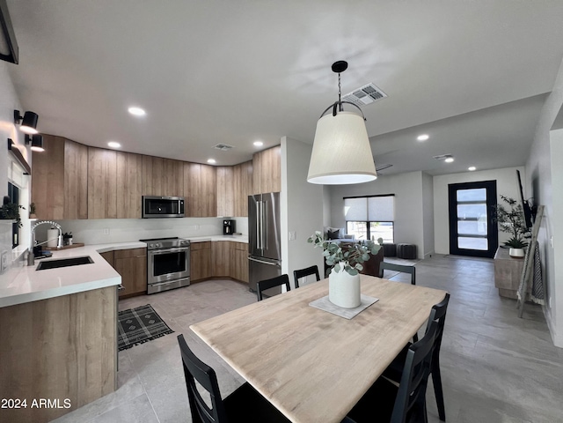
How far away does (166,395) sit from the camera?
1.90 metres

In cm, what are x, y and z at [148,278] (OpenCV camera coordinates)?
(-236, 118, 419)

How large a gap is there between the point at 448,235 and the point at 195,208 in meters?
7.66

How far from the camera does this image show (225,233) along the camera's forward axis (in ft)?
18.9

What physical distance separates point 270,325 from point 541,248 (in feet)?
14.2

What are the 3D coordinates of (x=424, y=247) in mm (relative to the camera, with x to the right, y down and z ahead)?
(4256, 1061, 7043)

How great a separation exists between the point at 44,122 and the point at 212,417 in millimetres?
3813

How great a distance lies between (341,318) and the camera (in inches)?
57.7

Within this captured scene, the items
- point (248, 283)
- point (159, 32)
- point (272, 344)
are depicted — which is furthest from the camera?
point (248, 283)

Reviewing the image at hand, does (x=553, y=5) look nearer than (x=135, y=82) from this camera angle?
Yes

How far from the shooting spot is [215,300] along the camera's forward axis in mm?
3871

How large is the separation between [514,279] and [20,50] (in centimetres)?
628

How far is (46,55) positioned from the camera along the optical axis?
1720mm

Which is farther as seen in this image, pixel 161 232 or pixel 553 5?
pixel 161 232

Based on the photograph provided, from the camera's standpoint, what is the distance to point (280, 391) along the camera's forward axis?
2.84ft

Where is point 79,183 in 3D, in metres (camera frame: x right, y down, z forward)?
(-3.21, -0.44, 3.76)

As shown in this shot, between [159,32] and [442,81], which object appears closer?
[159,32]

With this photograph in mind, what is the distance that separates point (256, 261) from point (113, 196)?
2733 mm

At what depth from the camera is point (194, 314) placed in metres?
3.36

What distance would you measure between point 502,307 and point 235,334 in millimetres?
4245

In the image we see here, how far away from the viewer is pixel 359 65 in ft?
6.06

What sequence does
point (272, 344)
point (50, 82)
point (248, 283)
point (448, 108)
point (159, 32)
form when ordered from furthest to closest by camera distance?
1. point (248, 283)
2. point (448, 108)
3. point (50, 82)
4. point (159, 32)
5. point (272, 344)

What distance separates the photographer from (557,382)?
1957 millimetres
